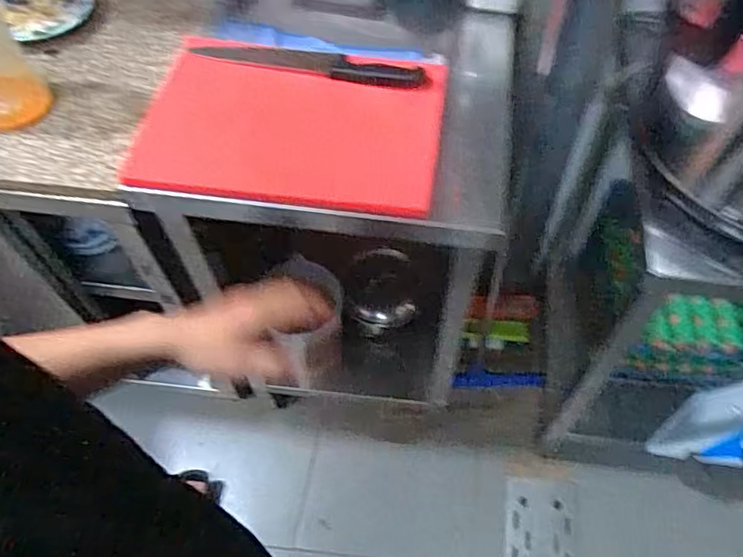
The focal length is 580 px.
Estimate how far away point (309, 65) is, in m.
0.83
